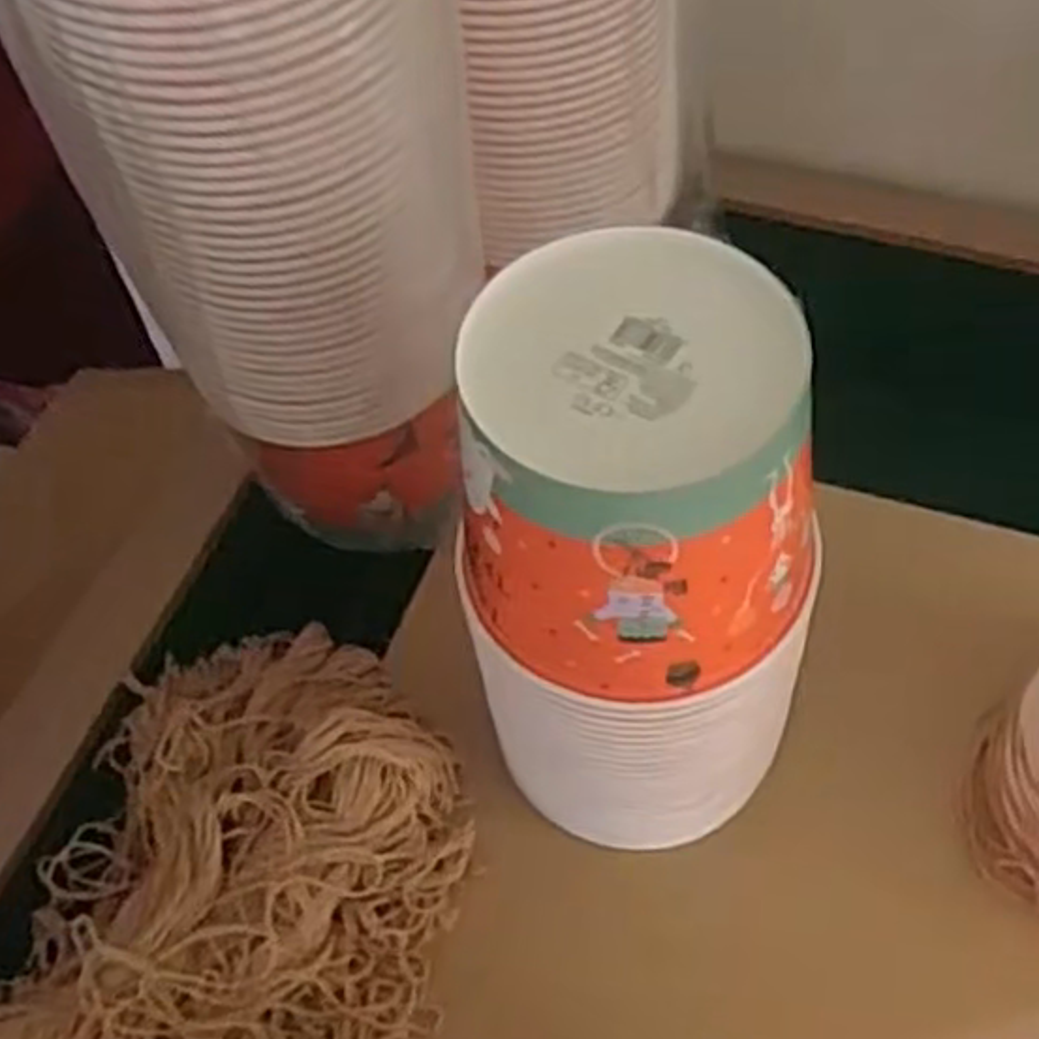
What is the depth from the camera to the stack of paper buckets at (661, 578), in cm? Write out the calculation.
Edge pixels: (633, 226), (645, 853)
Physical size parallel to the image plane ≈ 28.3 cm
Size in the image = √((645 - 633)² + (853 - 226)²) = 627 px
Focal length ≈ 1210 px
Distance = focal length × physical size / size in the image = 1210 × 28.3 / 627 = 54.6 cm
